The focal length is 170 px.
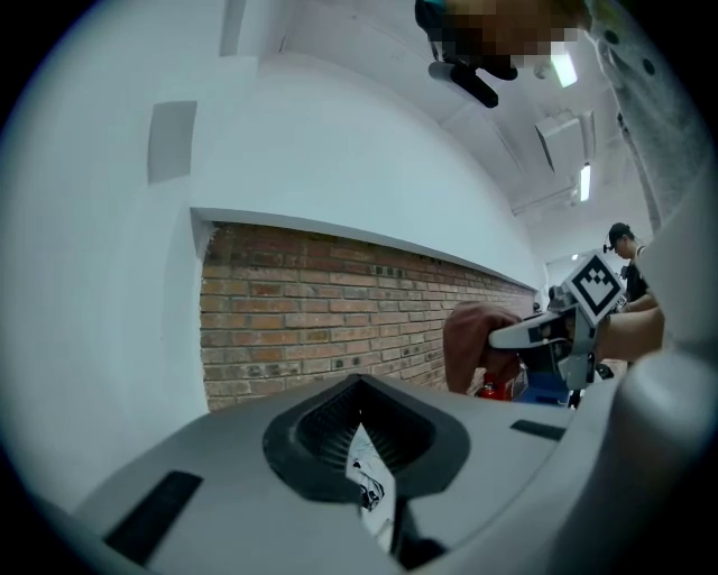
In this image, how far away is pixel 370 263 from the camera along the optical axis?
0.786 metres

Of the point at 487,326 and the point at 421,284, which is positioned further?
the point at 421,284

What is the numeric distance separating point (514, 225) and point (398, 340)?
3.357m

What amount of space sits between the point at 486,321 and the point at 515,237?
3.217m

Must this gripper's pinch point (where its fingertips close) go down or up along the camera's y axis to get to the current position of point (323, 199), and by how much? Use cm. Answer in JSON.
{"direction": "up", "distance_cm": 36.6}

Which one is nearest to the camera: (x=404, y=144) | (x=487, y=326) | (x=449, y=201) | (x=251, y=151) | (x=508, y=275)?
(x=487, y=326)

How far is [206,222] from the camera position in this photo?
1.470ft

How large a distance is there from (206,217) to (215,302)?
0.873ft

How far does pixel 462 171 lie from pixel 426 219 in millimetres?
1211

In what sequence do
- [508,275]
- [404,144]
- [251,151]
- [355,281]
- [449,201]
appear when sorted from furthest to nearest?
[508,275], [449,201], [404,144], [355,281], [251,151]

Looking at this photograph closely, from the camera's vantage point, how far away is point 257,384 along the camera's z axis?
46.7 centimetres

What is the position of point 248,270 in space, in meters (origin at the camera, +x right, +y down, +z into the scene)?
(-0.379, -0.070, 0.518)

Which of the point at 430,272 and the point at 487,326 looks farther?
the point at 430,272

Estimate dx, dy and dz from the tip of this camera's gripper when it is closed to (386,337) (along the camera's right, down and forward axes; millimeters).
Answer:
(114, 163, 654)

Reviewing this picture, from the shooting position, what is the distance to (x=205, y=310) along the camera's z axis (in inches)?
16.89

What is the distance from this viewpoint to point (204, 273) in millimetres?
442

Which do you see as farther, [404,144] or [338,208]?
[404,144]

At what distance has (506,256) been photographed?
5.321ft

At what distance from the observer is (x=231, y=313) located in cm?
47.0

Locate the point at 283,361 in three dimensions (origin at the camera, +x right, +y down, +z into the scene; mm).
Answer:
(-260, 239, 526)

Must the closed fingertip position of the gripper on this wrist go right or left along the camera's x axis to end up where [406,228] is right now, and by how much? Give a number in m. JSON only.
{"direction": "right", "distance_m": 0.202}

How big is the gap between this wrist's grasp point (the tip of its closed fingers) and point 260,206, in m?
0.530

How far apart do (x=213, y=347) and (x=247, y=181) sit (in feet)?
1.720

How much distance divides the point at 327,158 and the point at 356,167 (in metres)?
0.131

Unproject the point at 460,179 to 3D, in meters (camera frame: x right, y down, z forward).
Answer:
(0.914, -1.016, 1.257)

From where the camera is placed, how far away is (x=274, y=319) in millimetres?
538

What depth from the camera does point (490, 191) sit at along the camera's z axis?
184.6 cm
